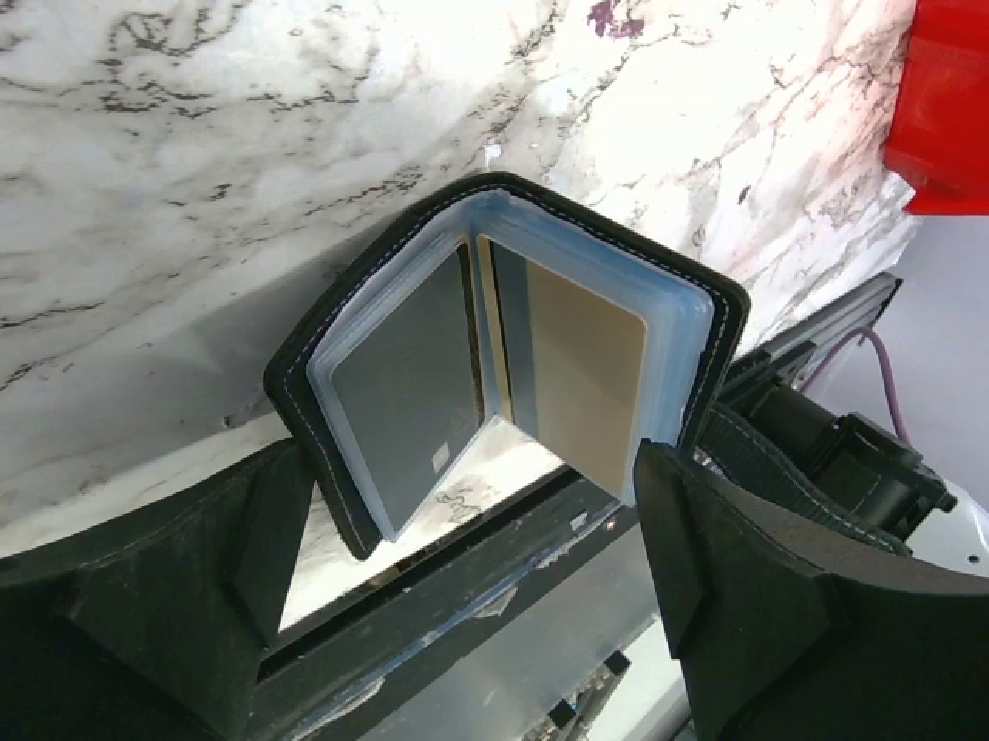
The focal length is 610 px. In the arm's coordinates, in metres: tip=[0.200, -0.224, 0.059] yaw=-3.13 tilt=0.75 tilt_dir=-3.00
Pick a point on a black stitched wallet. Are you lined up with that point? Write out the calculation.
Black stitched wallet: at (502, 301)
Going straight down, the gripper lands at: (401, 391)
Error right in the image ≈ 0.036 m
Error up in the image ≈ 0.012 m
Image right, in the arm's axes = (cos(yaw), sin(yaw)) = (cos(-3.13), sin(-3.13)) = (-1.000, -0.012)
Image up, in the arm's axes = (-sin(yaw), cos(yaw)) = (0.012, -1.000)
Move = error right · image right + error up · image up = 0.036 · (-1.000, -0.012) + 0.012 · (0.012, -1.000) = (-0.036, -0.012) m
Target = tip + move = (0.200, -0.224) + (-0.036, -0.012) = (0.164, -0.236) m
Length of the move = √((-0.036)² + (-0.012)²) = 0.038 m
Lined up (within 0.02 m)? 0.038 ≥ 0.02, so no
